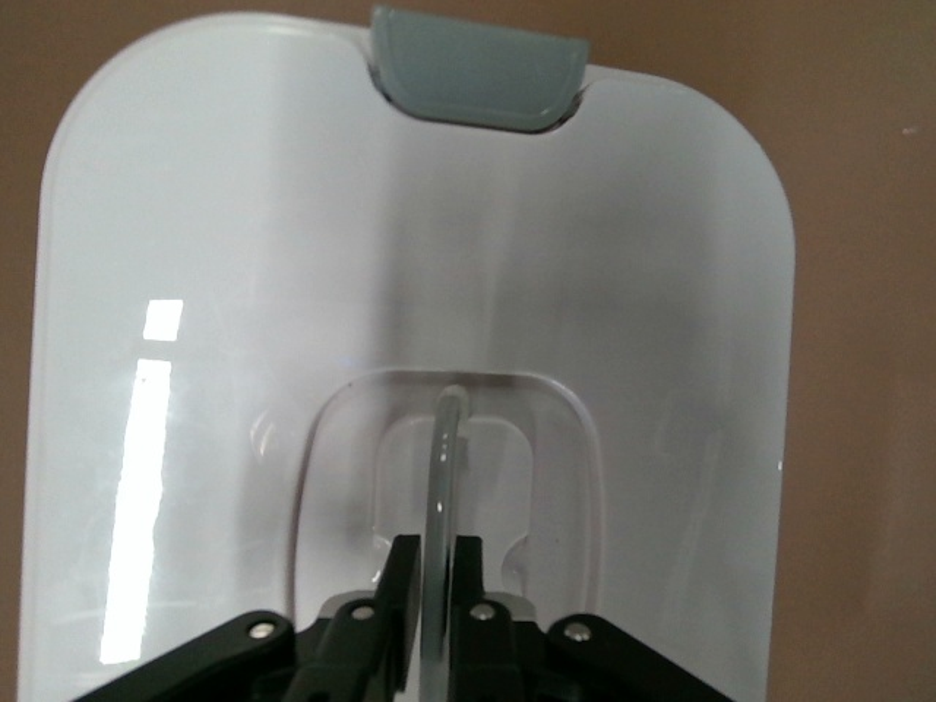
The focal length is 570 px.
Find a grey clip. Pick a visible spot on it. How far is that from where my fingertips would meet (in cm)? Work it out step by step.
Where the fingertips would meet: pixel (436, 571), depth ≈ 16.4 cm
Grey clip: pixel (459, 72), depth ≈ 16.9 cm
Ahead = object depth - fingertip depth = 16.9 - 16.4 = 0.5 cm
Right of the fingertips ≈ 0.7 cm
Down from the fingertips ≈ -14.8 cm
Total distance = √(ahead² + right² + down²) = √(0.5² + 0.7² + (-14.8)²) = 14.8 cm
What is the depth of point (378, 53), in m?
0.165
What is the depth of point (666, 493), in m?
0.200
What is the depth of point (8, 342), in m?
0.282
